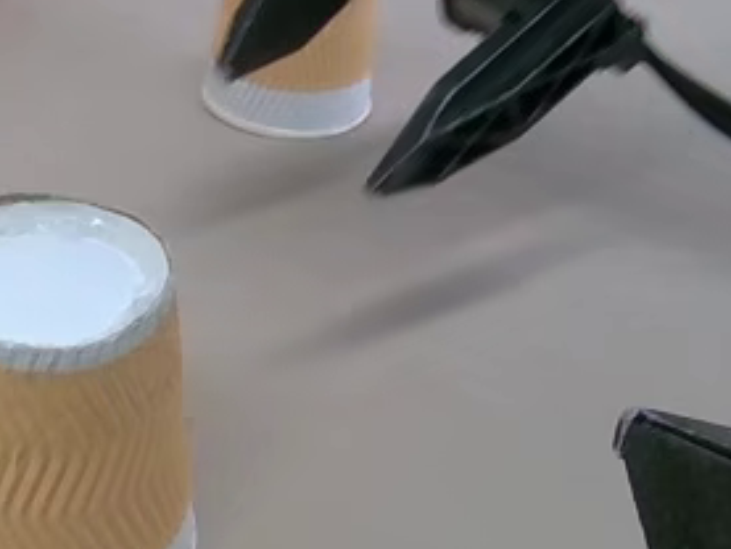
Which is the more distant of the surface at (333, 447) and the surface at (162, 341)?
The surface at (333, 447).
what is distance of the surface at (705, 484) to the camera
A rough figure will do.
Around 9 centimeters.
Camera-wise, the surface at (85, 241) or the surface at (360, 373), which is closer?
The surface at (85, 241).
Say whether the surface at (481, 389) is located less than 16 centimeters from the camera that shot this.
No.
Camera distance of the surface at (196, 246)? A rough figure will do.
Around 35 centimeters.
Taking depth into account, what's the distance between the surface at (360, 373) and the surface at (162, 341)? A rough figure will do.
Around 12 centimeters.
